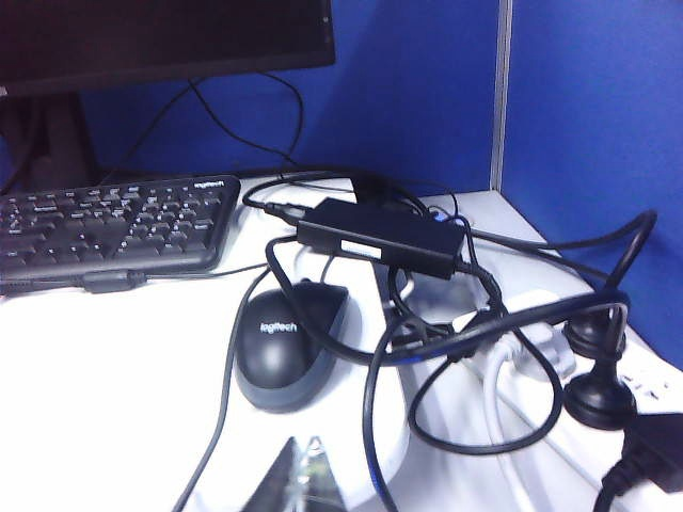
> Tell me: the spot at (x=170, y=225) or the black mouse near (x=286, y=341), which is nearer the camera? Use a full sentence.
From the camera's viewpoint, the closer of the spot at (x=170, y=225) and the black mouse near (x=286, y=341) is the black mouse near (x=286, y=341).
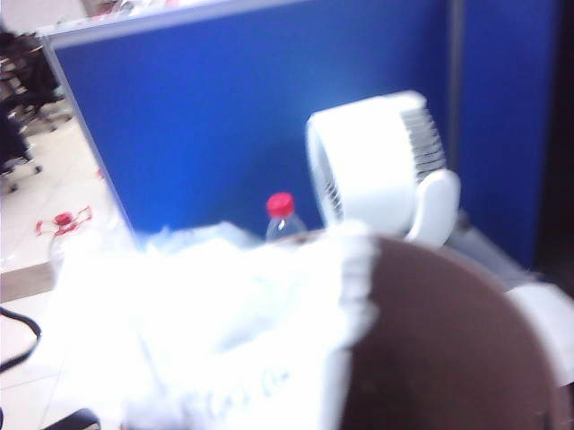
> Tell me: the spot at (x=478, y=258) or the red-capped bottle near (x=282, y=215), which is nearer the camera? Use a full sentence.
From the camera's viewpoint, the closer of the spot at (x=478, y=258) and the red-capped bottle near (x=282, y=215) is the red-capped bottle near (x=282, y=215).
